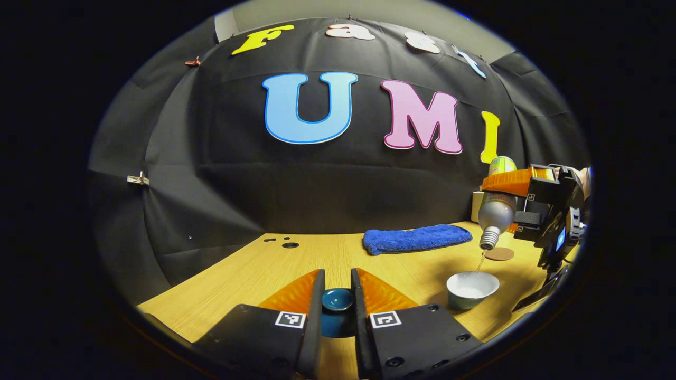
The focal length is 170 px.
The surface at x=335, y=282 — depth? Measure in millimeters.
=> approx. 283 mm
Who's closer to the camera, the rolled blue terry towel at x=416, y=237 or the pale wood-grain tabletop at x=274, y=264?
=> the pale wood-grain tabletop
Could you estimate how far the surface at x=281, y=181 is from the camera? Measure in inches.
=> approx. 21.5 in
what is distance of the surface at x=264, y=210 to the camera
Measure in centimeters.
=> approx. 56.8 cm
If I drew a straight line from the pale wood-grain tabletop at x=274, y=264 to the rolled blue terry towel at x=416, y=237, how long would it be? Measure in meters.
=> approx. 0.411 m
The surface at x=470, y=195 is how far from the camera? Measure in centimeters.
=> approx. 60.8 cm
